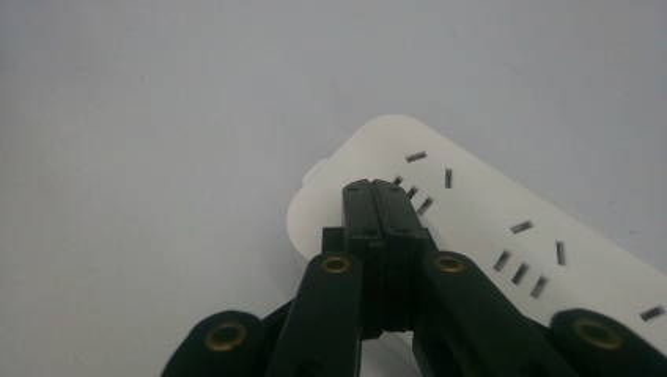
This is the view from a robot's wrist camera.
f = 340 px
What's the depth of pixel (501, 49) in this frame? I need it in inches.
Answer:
7.4 in.
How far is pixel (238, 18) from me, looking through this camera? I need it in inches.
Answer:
8.0 in.
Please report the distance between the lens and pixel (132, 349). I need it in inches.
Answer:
4.9 in.
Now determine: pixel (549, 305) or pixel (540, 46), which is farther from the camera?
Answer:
Pixel (540, 46).
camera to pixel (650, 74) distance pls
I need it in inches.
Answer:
7.0 in.
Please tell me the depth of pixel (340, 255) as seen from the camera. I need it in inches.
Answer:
2.9 in.
